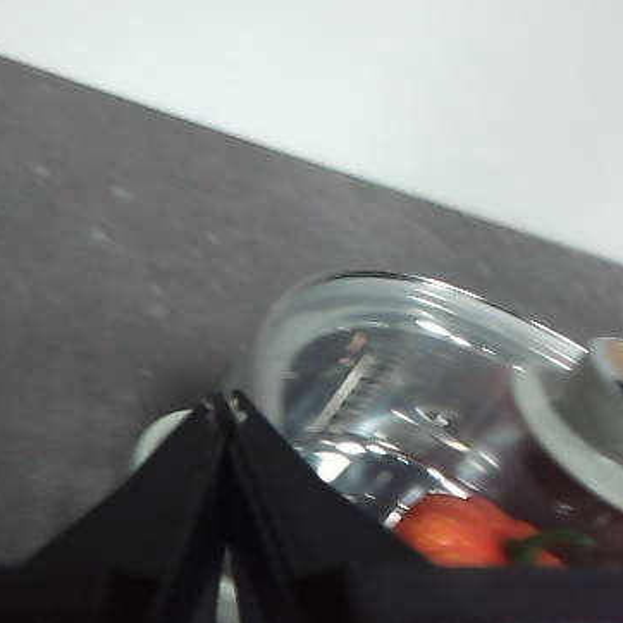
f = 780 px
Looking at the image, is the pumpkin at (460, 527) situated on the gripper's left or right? Right
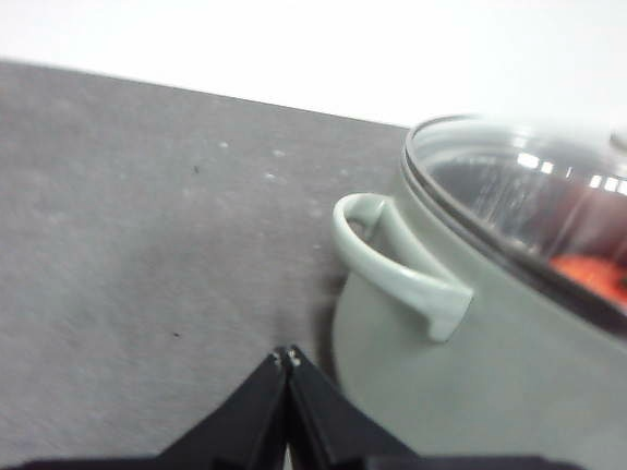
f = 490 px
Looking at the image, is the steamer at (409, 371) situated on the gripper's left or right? Right
